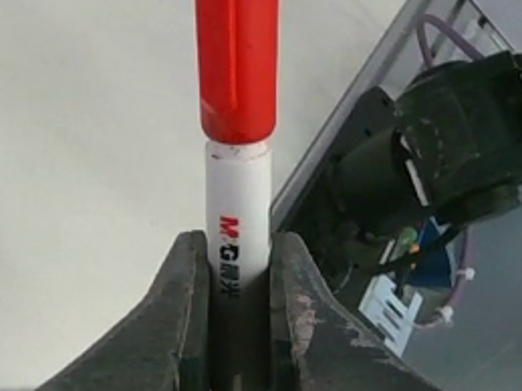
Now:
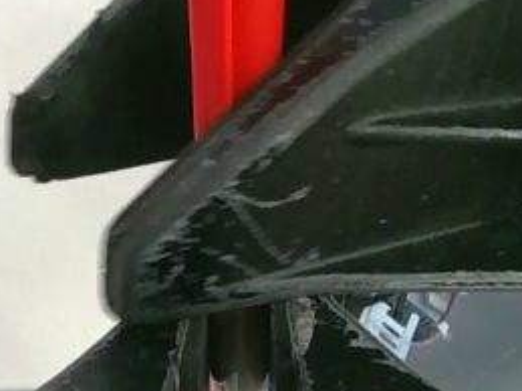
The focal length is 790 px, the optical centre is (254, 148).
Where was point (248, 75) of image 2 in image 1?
moved
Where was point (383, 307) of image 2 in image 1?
[388, 282]
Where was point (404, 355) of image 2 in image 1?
[405, 338]
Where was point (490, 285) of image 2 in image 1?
moved
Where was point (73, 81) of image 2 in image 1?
moved
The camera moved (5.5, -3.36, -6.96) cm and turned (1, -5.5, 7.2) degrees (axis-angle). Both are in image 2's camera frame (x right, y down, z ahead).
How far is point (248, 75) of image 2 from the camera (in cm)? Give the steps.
Same point in image 1: it moved, so can't triangulate
Depth ≈ 9.8 cm
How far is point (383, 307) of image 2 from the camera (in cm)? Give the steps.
Same point in image 1: (388, 282)
Lens distortion: small
Corrected for the turn = (388, 282) rotated by (-1, 5.5, -7.2) degrees = (485, 276)
Parallax in x = 485 - 383 = 102 px
Pixels from centre = 485 - 254 = 231 px
Depth = (focal length · move right - pixels from centre · move ahead) / parallax = (790 · 5.5 - 231 · (-6.96)) / 102 = (4345 - (-1607.76)) / 102 = 5952.76 / 102 = 58.4 cm
